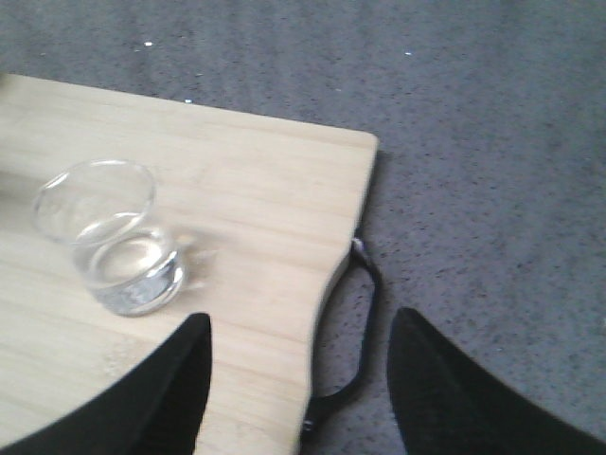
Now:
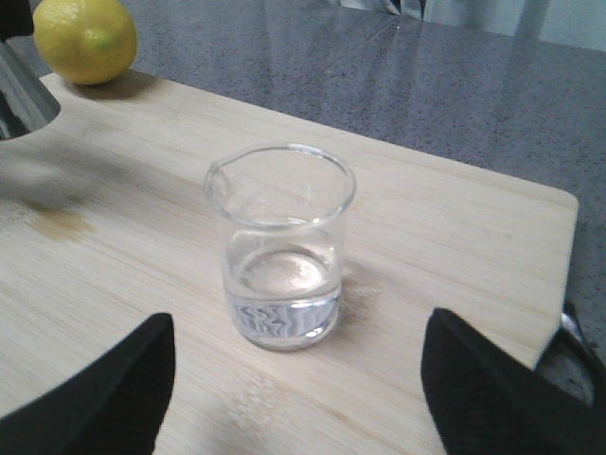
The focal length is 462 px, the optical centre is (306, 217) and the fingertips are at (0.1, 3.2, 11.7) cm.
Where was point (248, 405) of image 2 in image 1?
[117, 360]
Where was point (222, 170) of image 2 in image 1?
[47, 192]
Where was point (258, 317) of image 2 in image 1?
[117, 297]
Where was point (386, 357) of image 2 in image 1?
[222, 302]
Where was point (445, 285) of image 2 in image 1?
[268, 236]
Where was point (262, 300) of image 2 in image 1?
[117, 285]
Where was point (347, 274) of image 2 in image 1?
[190, 242]
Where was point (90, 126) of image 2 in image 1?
out of view
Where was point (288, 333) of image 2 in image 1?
[142, 301]
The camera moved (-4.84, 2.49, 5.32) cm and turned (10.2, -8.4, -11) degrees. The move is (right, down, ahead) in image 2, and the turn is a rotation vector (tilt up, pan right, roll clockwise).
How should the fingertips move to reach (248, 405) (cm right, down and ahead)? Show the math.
Match in image 1: (117, 360)
Lens distortion: small
Corrected for the turn = (117, 360) rotated by (-10.2, 8.4, 11) degrees = (151, 411)
Disparity in x = 151 - 248 = -97 px
Pixels from centre = 151 - 306 = -155 px
Depth = (focal length * move right - pixels from centre * move ahead) / disparity = (462 * (-4.84) - (-155) * 5.32) / (-97) = (-2236.08 - (-824.6)) / (-97) = -1411.48 / (-97) = 14.6 cm
Right of the camera = (x - centre x) * depth / focal length = (248 - 306) * 14.6 / 462 = -1.8 cm
Down from the camera = (y - centre y) * depth / focal length = (405 - 217) * 14.6 / 462 = 5.9 cm
From the fingertips = (right, down, depth) - fingertips = (-1.8, 5.9, 14.6) - (0.1, 3.2, 11.7) = (-1.9, 2.7, 2.9) cm
Would the fingertips close on that exact spot? no
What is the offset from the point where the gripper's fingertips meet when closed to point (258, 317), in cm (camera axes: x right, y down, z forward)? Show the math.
Match in image 1: (117, 297)
Lens distortion: small
Corrected for the turn = (117, 297) rotated by (-10.2, 8.4, 11) degrees = (167, 347)
Disparity in x = 167 - 258 = -91 px
Pixels from centre = 167 - 306 = -139 px
Depth = (focal length * move right - pixels from centre * move ahead) / disparity = (462 * (-4.84) - (-139) * 5.32) / (-91) = (-2236.08 - (-739.48)) / (-91) = -1496.6 / (-91) = 16.4 cm
Right of the camera = (x - centre x) * depth / focal length = (258 - 306) * 16.4 / 462 = -1.7 cm
Down from the camera = (y - centre y) * depth / focal length = (317 - 217) * 16.4 / 462 = 3.5 cm
From the fingertips = (right, down, depth) - fingertips = (-1.7, 3.5, 16.4) - (0.1, 3.2, 11.7) = (-1.8, 0.3, 4.7) cm
Would the fingertips close on that exact spot? no
